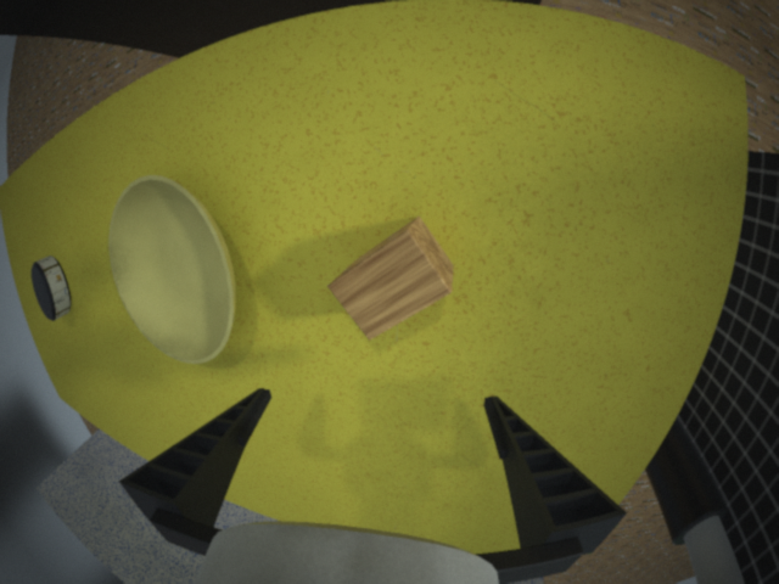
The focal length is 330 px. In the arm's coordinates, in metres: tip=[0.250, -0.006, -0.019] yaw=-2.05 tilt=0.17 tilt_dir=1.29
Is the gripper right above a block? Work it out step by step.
Block: pixel (394, 279)
Going straight down, the gripper lands at: (404, 321)
Gap right in the image ≈ 0.002 m
Gap up in the image ≈ 0.042 m
Image right, in the arm's axes = (cos(yaw), sin(yaw)) = (cos(-2.05), sin(-2.05)) = (-0.461, -0.887)
Image up, in the arm's axes = (-sin(yaw), cos(yaw)) = (0.887, -0.461)
Move = gap right * image right + gap up * image up = 0.002 * (-0.461, -0.887) + 0.042 * (0.887, -0.461) = (0.036, -0.021) m
Goal = tip + move = (0.250, -0.006) + (0.036, -0.021) = (0.286, -0.027) m
Distance to move = sqrt(0.036^2 + (-0.021)^2) = 0.042 m
Lined up (within 0.02 m)? 0.042 >= 0.02, so no
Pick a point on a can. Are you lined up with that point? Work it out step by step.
Can: pixel (51, 287)
Going straight down, the gripper lands at: (404, 321)
Gap right in the image ≈ -0.433 m
Gap up in the image ≈ -0.001 m
Image right, in the arm's axes = (cos(yaw), sin(yaw)) = (cos(-2.05), sin(-2.05)) = (-0.461, -0.887)
Image up, in the arm's axes = (-sin(yaw), cos(yaw)) = (0.887, -0.461)
Move = gap right * image right + gap up * image up = -0.433 * (-0.461, -0.887) + (-0.001) * (0.887, -0.461) = (0.199, 0.385) m
Goal = tip + move = (0.250, -0.006) + (0.199, 0.385) = (0.449, 0.379) m
Distance to move = sqrt(0.199^2 + 0.385^2) = 0.433 m
Lined up (within 0.02 m)? 0.433 >= 0.02, so no
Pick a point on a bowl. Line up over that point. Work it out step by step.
Bowl: pixel (172, 269)
Going straight down, the gripper lands at: (404, 321)
Gap right in the image ≈ -0.181 m
Gap up in the image ≈ 0.024 m
Image right, in the arm's axes = (cos(yaw), sin(yaw)) = (cos(-2.05), sin(-2.05)) = (-0.461, -0.887)
Image up, in the arm's axes = (-sin(yaw), cos(yaw)) = (0.887, -0.461)
Move = gap right * image right + gap up * image up = -0.181 * (-0.461, -0.887) + 0.024 * (0.887, -0.461) = (0.105, 0.149) m
Goal = tip + move = (0.250, -0.006) + (0.105, 0.149) = (0.355, 0.143) m
Distance to move = sqrt(0.105^2 + 0.149^2) = 0.182 m
Already lined up (within 0.02 m)? 0.182 >= 0.02, so no
